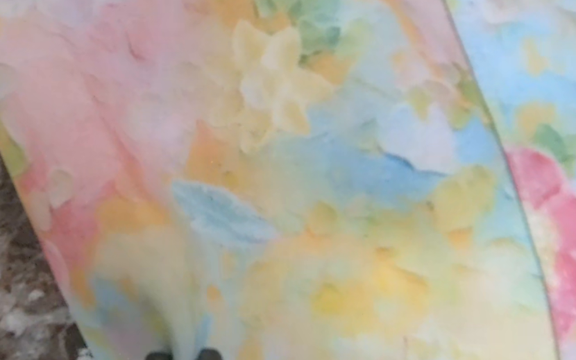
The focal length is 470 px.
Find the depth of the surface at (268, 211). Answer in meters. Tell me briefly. The depth of the surface at (268, 211) is 0.11 m.
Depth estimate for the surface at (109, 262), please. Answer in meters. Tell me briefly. In camera coordinates, the surface at (109, 262) has a depth of 0.10 m.
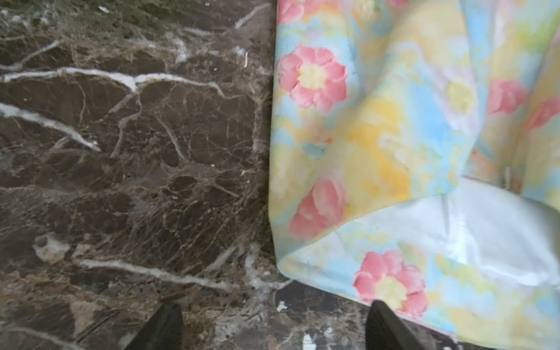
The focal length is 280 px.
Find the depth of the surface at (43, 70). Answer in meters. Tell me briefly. The depth of the surface at (43, 70) is 0.16 m.
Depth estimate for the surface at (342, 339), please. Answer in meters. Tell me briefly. In camera coordinates, the surface at (342, 339) has a depth of 0.17 m.
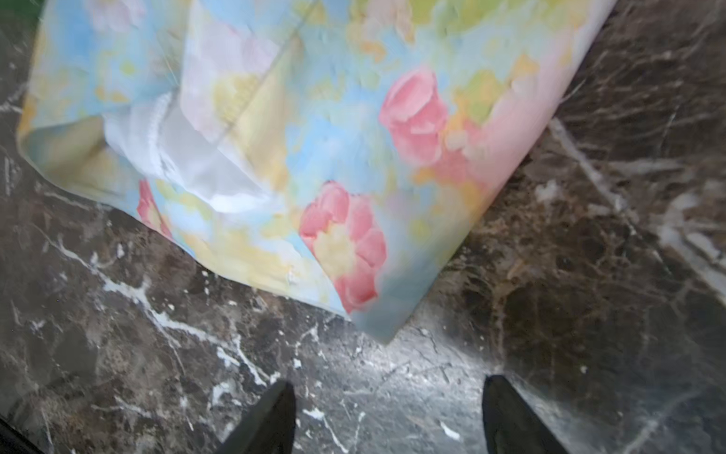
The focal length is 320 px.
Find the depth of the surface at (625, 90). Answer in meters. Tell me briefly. The depth of the surface at (625, 90) is 0.11 m.
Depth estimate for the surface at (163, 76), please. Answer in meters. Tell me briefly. In camera coordinates, the surface at (163, 76) has a depth of 0.18 m.
